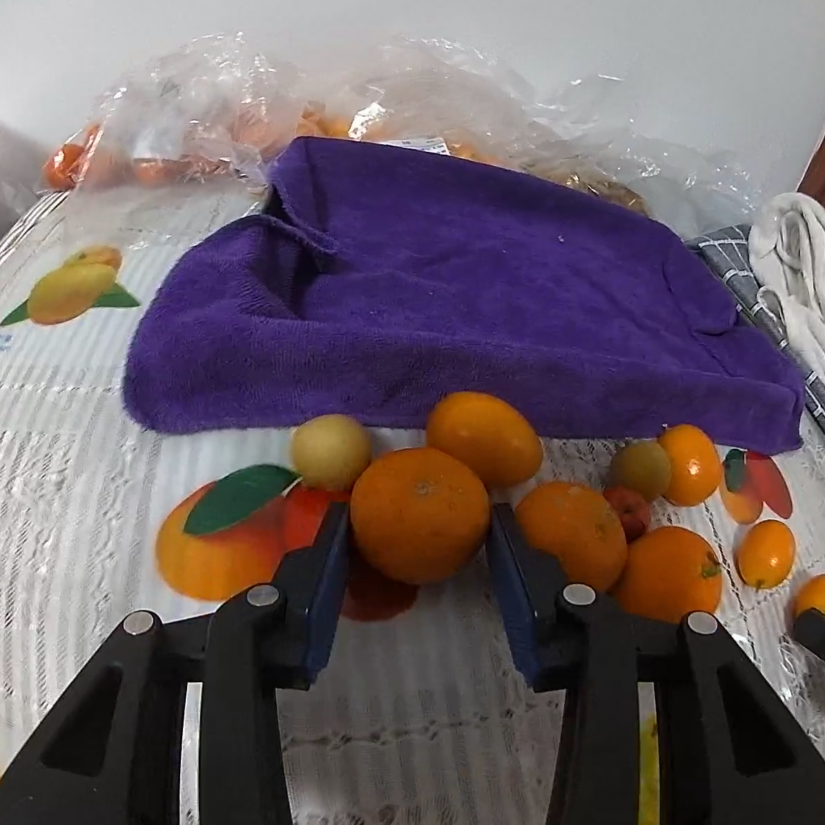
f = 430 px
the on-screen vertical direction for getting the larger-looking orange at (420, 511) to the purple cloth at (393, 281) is up
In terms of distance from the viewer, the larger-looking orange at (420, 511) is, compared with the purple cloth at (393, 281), closer.
